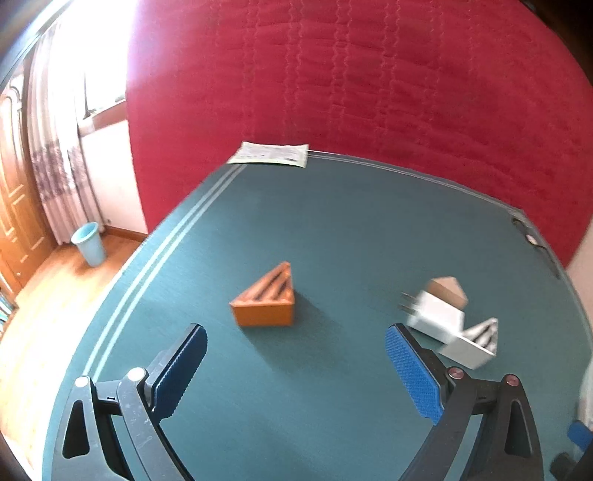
Input: What distance is point (268, 427) from the camera at? Give it in centimetres.
Output: About 11.3 centimetres
Input: Now determine: point (365, 91) or point (314, 355), which is farther from the camera?
Output: Point (365, 91)
Input: Does point (197, 246) lie farther from the camera than point (340, 408)?
Output: Yes
Input: What distance is point (234, 364) from the camera at? Give it in centimetres.
Output: About 14.4 centimetres
Input: What is the depth value of point (203, 107)? Give it in centimetres.
Output: About 44.0 centimetres
Input: Report the point-to-point distance between point (365, 91) and point (197, 246). Give it in centimetres.
Output: About 44.5 centimetres
